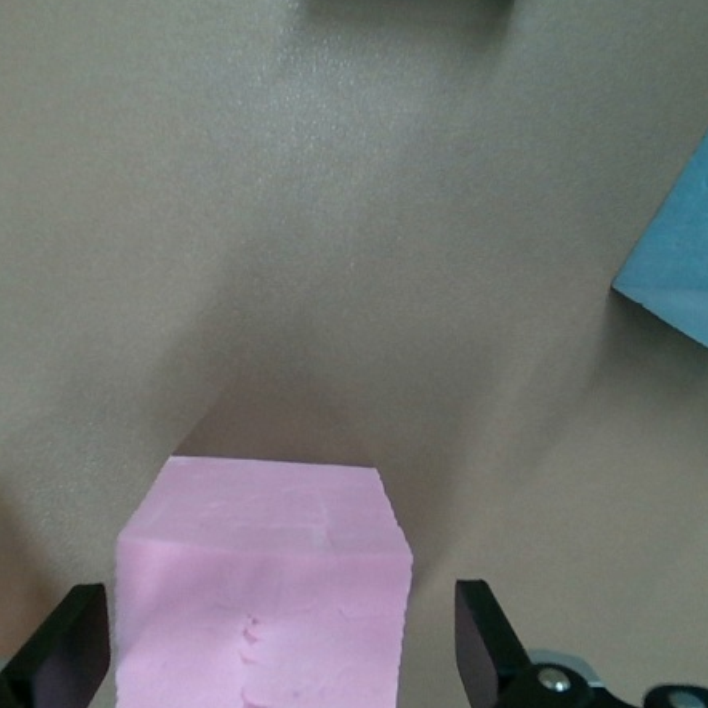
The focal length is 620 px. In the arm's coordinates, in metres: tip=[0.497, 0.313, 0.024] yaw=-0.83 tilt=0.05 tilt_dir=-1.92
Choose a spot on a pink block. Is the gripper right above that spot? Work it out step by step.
Pink block: at (261, 615)
Where the gripper would land: (281, 594)
Gap right in the image ≈ -0.003 m
Gap up in the image ≈ 0.013 m, ignoring height (the point only appears below the landing spot because of the viewpoint)
Image right, in the arm's axes = (cos(yaw), sin(yaw)) = (cos(-0.83), sin(-0.83)) = (0.675, -0.738)
Image up, in the arm's axes = (-sin(yaw), cos(yaw)) = (0.738, 0.675)
Move = gap right × image right + gap up × image up = -0.003 × (0.675, -0.738) + 0.013 × (0.738, 0.675) = (0.008, 0.011) m
New position = tip + move = (0.497, 0.313) + (0.008, 0.011) = (0.505, 0.324) m
Distance to move = √(0.008² + 0.011²) = 0.014 m
Lined up (within 0.02 m)? 0.014 < 0.02, so yes
